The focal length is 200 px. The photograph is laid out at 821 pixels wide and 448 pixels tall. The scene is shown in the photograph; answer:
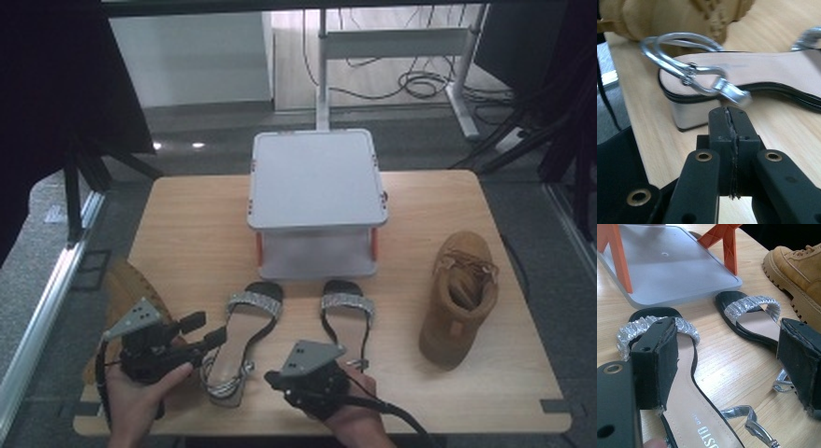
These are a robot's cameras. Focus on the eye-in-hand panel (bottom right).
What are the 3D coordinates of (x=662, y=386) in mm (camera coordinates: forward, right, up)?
(86, -19, -21)

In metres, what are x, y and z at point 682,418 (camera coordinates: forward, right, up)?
(0.172, -0.022, -0.070)

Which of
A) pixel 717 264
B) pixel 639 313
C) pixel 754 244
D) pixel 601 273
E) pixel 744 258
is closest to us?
pixel 639 313

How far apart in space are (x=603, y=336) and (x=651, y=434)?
0.428ft

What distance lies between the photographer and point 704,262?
17.27 inches

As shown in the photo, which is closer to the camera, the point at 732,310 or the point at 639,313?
the point at 639,313

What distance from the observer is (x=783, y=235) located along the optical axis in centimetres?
137.5

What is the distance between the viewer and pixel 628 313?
28.6 centimetres

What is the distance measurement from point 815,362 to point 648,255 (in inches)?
15.05

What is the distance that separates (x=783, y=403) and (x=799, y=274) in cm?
28.4

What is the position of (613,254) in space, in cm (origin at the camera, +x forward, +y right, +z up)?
(28.9, -13.5, 11.6)

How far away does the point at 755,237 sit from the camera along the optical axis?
1.55 meters

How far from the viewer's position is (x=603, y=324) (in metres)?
0.26

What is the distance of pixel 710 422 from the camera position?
174 mm

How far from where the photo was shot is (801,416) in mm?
262

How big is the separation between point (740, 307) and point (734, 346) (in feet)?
0.21

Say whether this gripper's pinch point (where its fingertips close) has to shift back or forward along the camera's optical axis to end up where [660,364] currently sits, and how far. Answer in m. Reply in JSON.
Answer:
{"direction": "back", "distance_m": 0.030}

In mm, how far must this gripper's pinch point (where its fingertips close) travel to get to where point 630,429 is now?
72

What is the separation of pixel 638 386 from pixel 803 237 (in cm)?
149.3

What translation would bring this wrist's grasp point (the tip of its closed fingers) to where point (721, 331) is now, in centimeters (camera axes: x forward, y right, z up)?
(21.0, 0.7, 0.9)

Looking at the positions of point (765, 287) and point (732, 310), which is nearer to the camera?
point (732, 310)

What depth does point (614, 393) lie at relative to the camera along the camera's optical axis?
0.210 feet

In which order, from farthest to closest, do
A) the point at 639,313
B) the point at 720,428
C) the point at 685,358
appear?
the point at 639,313 > the point at 685,358 > the point at 720,428

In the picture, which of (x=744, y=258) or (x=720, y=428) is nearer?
(x=720, y=428)

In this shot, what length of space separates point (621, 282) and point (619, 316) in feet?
0.19

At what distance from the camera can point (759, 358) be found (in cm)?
30.9

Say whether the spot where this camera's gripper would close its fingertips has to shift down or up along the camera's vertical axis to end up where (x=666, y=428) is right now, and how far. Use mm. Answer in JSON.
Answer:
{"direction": "down", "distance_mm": 73}
